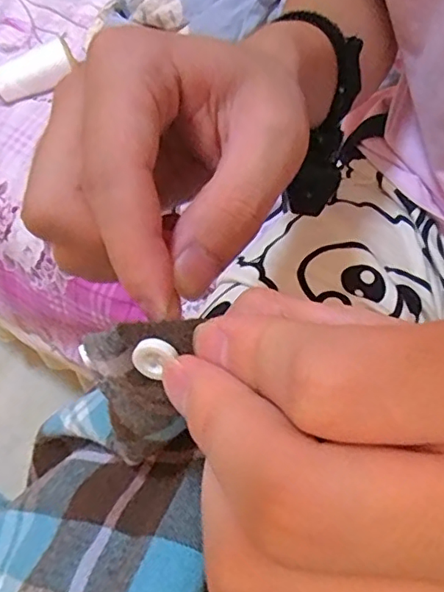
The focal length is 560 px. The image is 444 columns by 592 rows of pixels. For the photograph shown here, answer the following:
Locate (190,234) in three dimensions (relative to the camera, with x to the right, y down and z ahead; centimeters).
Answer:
(-0.9, -1.8, 16.3)

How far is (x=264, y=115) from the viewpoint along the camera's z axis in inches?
6.74

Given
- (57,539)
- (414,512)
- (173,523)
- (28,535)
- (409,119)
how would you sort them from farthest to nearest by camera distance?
(409,119) > (28,535) > (57,539) > (173,523) > (414,512)

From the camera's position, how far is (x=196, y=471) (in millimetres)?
249

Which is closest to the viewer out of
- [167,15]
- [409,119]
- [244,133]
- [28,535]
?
[244,133]

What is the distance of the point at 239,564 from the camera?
10.4 centimetres

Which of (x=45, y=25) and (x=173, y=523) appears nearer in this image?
(x=173, y=523)

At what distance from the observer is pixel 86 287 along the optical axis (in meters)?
0.630

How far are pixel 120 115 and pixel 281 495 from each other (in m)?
0.108

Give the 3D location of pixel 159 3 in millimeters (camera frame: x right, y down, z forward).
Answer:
(-79, -366, 677)

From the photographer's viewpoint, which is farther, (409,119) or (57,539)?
(409,119)

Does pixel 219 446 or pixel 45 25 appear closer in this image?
pixel 219 446

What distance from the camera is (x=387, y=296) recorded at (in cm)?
33.5

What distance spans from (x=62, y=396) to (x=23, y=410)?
0.066 meters

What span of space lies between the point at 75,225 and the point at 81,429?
19.8cm

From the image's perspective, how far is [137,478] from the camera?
28.0 cm

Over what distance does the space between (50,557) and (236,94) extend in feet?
0.711

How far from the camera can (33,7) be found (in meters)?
0.888

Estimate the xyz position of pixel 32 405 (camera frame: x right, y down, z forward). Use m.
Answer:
(-0.327, 0.186, 1.040)

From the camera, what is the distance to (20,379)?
1066mm

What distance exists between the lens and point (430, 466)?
0.098m

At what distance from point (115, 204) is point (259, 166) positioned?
0.044 metres

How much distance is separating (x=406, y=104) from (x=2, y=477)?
2.851 ft
